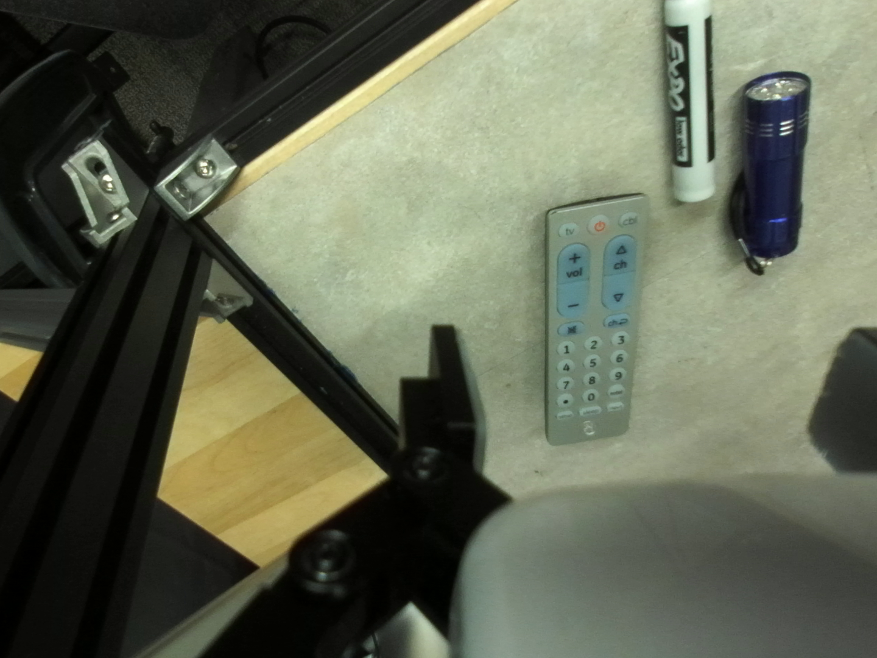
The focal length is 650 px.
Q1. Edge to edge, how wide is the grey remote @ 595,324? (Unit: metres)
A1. About 0.049 metres.

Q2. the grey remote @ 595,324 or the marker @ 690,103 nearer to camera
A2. The marker is nearer.

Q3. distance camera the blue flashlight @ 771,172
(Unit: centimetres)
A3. Depth: 29.7 centimetres.

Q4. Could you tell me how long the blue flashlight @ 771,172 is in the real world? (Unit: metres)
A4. I'd guess 0.098 metres.

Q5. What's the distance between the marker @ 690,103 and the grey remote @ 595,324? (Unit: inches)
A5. It comes to 4.4 inches.

